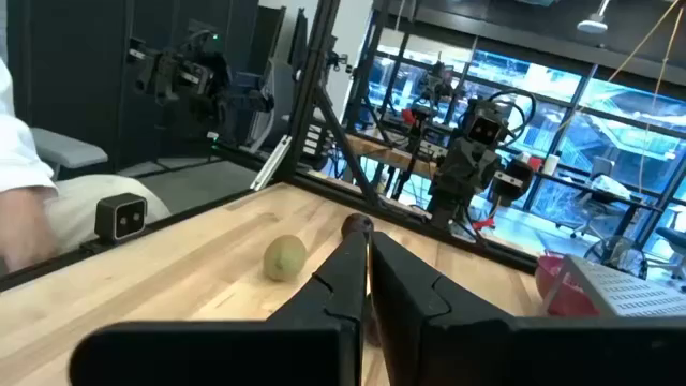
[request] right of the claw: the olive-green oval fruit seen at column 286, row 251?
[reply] No.
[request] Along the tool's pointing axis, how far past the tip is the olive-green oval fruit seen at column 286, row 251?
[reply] 27.9 centimeters.
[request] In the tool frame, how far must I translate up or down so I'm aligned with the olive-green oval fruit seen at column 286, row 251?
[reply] Down 16.2 centimeters.
